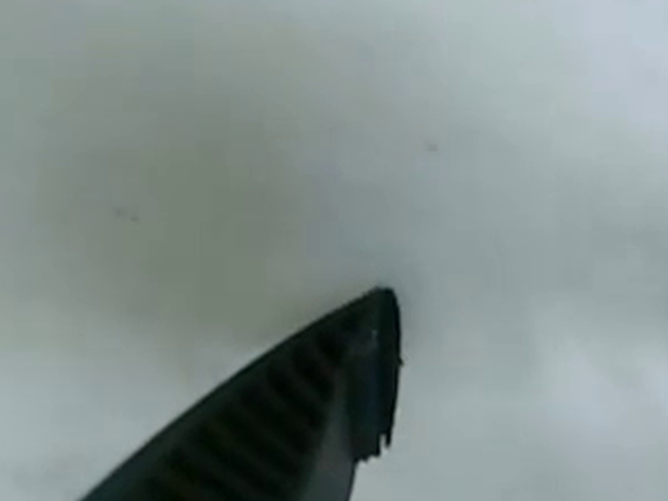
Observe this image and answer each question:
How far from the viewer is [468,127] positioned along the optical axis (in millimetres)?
116

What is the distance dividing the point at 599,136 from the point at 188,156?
4.9 cm

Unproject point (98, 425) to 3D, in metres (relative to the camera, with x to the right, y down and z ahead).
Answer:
(-0.033, 0.025, 0.151)

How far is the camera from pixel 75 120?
125 millimetres

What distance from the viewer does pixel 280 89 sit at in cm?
11.8

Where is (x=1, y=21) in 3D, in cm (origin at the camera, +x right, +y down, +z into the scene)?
(-3.7, -2.6, 12.0)

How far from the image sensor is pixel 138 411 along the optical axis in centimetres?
14.8

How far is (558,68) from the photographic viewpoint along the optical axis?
111mm

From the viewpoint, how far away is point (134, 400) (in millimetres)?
147

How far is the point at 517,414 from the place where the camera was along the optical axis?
138 mm

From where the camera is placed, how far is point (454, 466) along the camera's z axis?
0.475 feet

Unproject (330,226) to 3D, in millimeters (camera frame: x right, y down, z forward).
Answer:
(0, -3, 127)

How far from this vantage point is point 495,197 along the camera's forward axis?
12.1cm

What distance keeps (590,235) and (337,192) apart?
3.1 cm

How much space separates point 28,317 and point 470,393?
0.196 ft
